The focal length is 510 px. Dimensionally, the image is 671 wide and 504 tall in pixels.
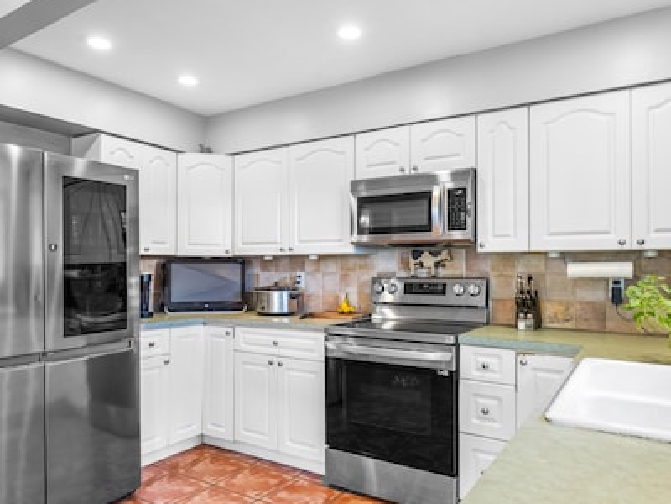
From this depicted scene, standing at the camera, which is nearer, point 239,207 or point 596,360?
point 596,360

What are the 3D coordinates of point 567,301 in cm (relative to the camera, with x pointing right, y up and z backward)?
(128, -27, -285)

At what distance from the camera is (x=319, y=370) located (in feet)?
9.96

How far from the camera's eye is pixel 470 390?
2.54m

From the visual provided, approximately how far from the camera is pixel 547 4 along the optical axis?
7.69 ft

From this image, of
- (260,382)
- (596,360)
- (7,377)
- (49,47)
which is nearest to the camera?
(596,360)

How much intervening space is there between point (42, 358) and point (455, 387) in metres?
1.99

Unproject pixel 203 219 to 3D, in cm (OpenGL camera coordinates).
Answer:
(-99, 25, -376)

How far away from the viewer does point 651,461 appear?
0.98 m

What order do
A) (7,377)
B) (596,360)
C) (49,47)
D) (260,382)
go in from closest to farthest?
(596,360) < (7,377) < (49,47) < (260,382)

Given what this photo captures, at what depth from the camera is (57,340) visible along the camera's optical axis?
240cm

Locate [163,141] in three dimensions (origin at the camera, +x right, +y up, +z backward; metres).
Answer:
(-1.26, 0.80, -3.64)

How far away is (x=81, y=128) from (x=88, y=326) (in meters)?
1.37

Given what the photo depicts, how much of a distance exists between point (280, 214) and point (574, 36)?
2078 mm

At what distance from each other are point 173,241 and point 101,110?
99 centimetres

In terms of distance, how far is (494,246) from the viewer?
9.28ft

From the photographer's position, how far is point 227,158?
12.7 ft

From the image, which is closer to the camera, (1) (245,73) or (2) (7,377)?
(2) (7,377)

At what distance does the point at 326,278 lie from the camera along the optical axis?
374 centimetres

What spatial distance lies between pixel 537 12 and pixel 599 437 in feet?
6.77

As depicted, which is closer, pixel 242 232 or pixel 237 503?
pixel 237 503

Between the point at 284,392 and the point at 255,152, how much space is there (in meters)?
1.75

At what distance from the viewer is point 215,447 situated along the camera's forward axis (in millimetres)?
3529
